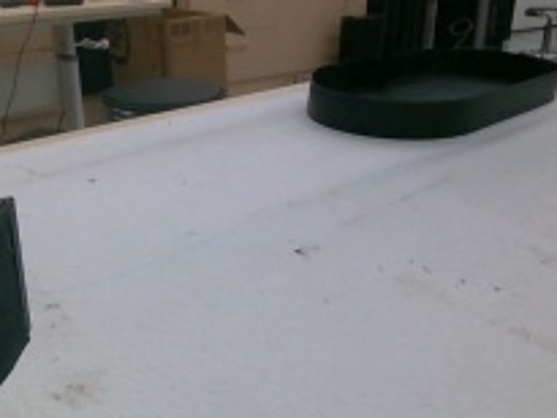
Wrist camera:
In this image, is the surface at (425, 196) over 7.4 inches away from the camera?
=> yes
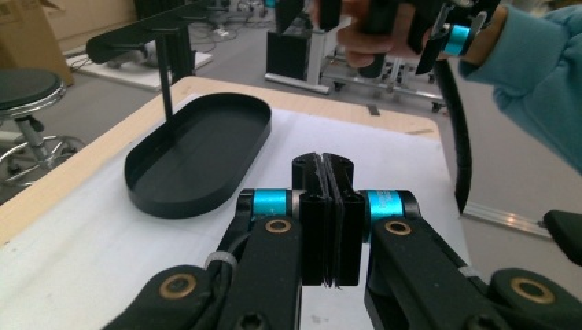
In this image, is the surface at (47, 238) over 8 inches away from the camera?
=> yes
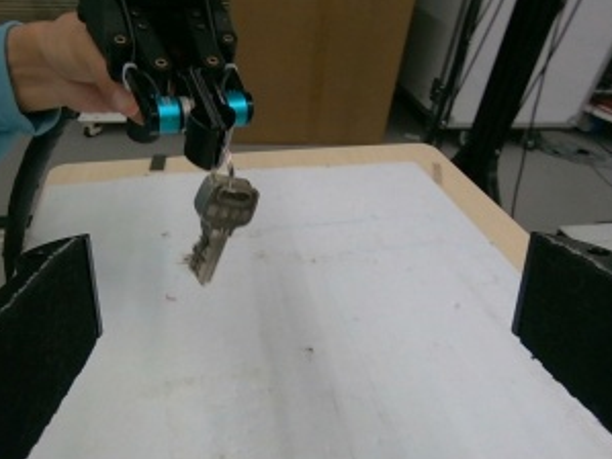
In this image, is the surface at (348, 138) over 53 inches away from the camera?
=> yes
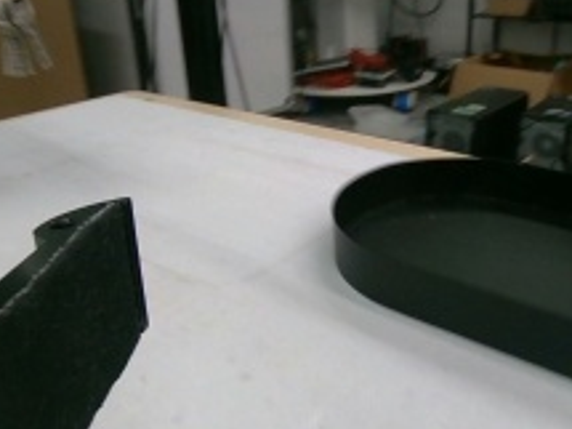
In this image, is the surface at (560, 387) over 6 inches away from the camera?
=> yes
